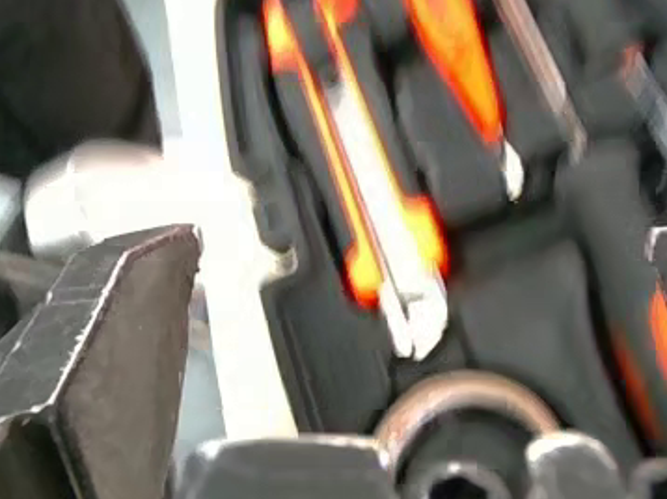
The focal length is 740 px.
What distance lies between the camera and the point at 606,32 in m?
0.21

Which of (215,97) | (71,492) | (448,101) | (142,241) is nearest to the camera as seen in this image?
(71,492)

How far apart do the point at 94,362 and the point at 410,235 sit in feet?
0.48

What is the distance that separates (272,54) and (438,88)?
2.47 inches

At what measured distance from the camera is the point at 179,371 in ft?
0.30

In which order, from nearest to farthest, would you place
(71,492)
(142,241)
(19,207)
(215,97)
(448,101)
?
(71,492), (142,241), (448,101), (215,97), (19,207)

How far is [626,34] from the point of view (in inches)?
8.09

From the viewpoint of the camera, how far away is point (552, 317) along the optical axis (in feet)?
0.61

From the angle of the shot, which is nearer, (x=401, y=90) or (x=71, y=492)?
(x=71, y=492)

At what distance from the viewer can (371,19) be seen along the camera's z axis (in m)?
0.25

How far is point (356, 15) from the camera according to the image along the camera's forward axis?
24.9 centimetres

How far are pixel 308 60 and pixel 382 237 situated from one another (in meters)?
0.07

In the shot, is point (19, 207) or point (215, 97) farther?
point (19, 207)

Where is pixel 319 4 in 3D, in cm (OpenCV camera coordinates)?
(-0.5, -8.6, 25.5)

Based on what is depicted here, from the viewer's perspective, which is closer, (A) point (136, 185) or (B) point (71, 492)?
(B) point (71, 492)

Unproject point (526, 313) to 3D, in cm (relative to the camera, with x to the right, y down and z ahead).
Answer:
(5.0, 1.7, 18.8)

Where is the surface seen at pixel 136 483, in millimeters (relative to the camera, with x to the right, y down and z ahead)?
(-19, 23, 73)

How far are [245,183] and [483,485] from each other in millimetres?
186

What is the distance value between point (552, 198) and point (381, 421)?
0.255 feet

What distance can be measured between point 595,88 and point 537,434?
99mm

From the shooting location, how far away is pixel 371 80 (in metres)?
0.23

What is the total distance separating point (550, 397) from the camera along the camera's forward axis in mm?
179

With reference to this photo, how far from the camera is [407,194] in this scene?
0.21 m
